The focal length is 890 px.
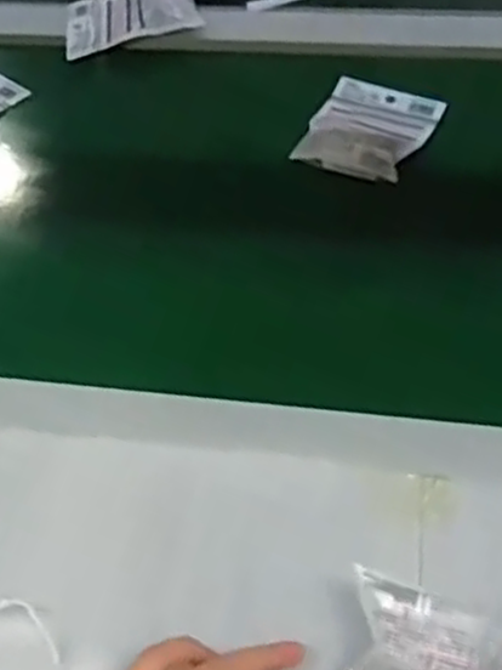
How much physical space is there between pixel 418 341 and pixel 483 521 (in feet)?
0.539

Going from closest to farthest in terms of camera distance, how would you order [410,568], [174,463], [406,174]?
[410,568] < [174,463] < [406,174]

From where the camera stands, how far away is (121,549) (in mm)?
521

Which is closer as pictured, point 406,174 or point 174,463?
point 174,463

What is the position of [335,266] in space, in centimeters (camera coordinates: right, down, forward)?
(6.1, -5.0, 64.6)

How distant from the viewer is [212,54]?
852 millimetres

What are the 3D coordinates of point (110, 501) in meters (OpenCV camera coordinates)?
(-0.085, 0.101, 0.539)

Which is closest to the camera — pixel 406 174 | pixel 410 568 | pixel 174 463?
pixel 410 568

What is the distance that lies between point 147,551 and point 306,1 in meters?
0.580

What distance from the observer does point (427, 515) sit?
0.519 m

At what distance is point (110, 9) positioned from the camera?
86.6 cm

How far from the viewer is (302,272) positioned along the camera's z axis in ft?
2.118

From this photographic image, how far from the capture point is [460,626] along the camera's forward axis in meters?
0.445

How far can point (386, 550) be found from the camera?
0.508 m

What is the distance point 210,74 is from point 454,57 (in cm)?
22.8

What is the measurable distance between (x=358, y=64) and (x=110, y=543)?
1.713ft

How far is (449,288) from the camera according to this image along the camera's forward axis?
63.5 cm

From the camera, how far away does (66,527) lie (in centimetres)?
52.9

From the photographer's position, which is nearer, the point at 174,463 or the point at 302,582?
the point at 302,582

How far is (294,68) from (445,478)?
463mm

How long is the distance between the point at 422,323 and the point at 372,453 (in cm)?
13.3

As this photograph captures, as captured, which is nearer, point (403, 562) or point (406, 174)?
point (403, 562)

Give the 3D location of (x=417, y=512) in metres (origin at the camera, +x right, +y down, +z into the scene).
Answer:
(0.097, 0.103, 0.521)
